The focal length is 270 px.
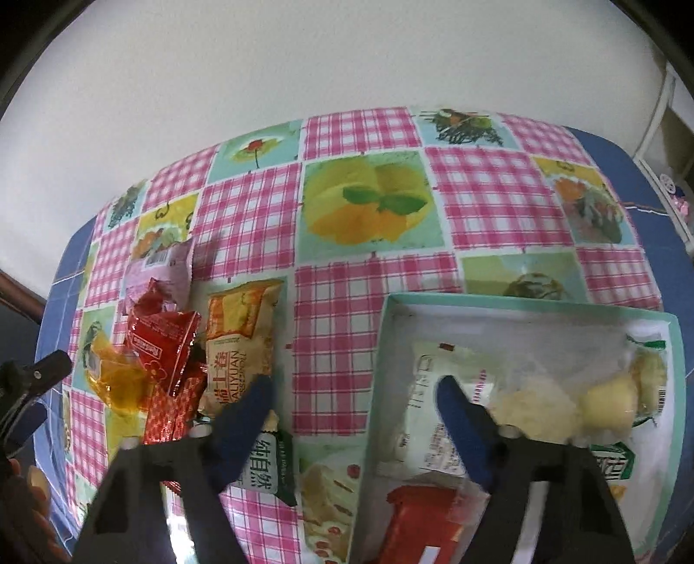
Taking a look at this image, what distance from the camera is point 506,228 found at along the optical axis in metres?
0.186

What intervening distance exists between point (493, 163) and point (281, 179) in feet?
0.699

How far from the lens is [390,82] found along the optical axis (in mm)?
229

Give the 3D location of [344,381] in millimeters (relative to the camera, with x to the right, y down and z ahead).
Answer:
(-5, 49, 168)

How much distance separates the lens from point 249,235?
220 mm

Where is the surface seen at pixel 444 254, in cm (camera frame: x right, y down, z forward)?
(6.9, -3.8, 18.7)

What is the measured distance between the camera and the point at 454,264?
0.603 ft

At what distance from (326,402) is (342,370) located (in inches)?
0.95

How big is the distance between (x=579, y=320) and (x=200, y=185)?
1.306 feet

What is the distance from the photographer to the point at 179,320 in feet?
0.535

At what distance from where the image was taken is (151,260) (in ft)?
0.636

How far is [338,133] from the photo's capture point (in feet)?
0.814

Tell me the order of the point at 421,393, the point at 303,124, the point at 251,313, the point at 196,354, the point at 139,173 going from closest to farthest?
the point at 421,393, the point at 251,313, the point at 196,354, the point at 303,124, the point at 139,173

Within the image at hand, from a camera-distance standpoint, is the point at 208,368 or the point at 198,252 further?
the point at 198,252

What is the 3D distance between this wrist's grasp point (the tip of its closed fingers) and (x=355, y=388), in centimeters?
4.0

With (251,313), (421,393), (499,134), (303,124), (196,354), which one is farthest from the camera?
(303,124)

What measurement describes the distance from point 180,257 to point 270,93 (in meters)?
0.221

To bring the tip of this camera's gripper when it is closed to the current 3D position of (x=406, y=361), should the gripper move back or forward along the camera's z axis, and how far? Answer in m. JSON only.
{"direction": "forward", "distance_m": 0.033}

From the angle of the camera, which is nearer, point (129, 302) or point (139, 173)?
point (129, 302)

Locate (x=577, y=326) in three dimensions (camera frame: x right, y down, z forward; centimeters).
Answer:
(16.8, 1.6, 14.5)

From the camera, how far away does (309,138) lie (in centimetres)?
25.3

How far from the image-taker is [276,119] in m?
0.268

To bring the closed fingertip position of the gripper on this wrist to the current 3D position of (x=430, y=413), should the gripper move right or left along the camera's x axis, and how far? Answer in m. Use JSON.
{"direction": "right", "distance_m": 0.042}

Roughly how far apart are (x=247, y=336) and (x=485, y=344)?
0.496 ft

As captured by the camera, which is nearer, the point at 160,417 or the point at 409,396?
the point at 409,396

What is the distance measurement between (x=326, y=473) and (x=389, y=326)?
0.340 ft

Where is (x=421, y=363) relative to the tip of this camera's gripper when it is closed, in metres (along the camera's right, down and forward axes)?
(0.039, -0.003, 0.018)
